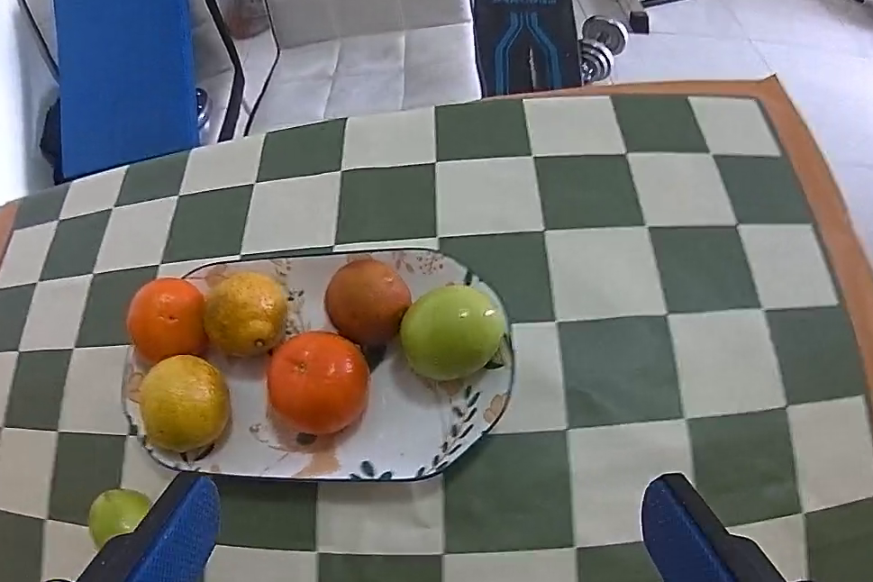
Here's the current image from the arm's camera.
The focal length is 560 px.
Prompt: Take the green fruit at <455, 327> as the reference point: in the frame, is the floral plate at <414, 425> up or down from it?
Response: Down.

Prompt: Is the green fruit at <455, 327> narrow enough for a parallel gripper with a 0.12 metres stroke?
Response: Yes.

